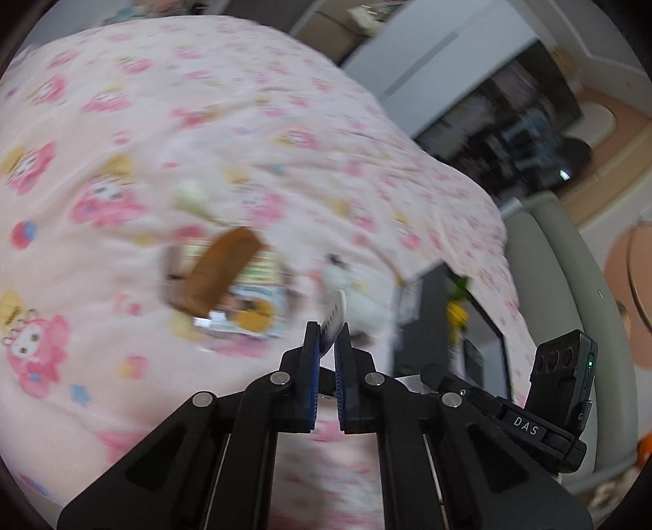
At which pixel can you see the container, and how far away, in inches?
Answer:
[424, 326], 13.8 in
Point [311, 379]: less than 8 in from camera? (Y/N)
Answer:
Y.
